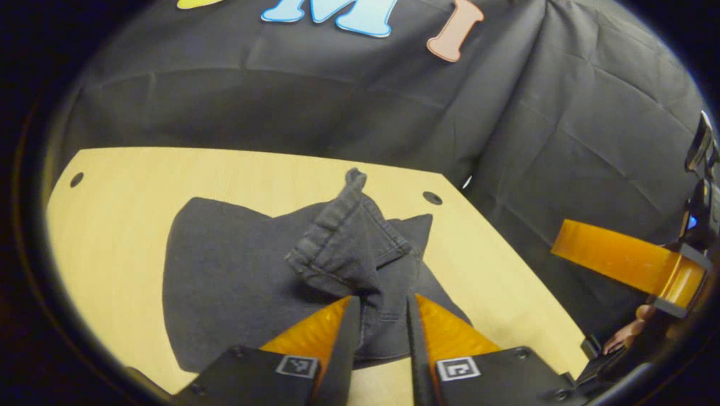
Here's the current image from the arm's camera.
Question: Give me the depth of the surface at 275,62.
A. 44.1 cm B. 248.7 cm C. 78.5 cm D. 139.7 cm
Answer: A

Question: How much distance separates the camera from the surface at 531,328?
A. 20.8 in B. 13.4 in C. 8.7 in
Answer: C

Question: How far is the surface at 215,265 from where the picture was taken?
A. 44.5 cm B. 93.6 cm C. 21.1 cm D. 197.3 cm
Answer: C

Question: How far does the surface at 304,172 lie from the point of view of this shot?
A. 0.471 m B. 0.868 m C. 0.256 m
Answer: A

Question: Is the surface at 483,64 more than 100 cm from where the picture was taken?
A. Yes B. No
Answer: B

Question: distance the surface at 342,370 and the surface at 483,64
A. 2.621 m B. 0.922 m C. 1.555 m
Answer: B

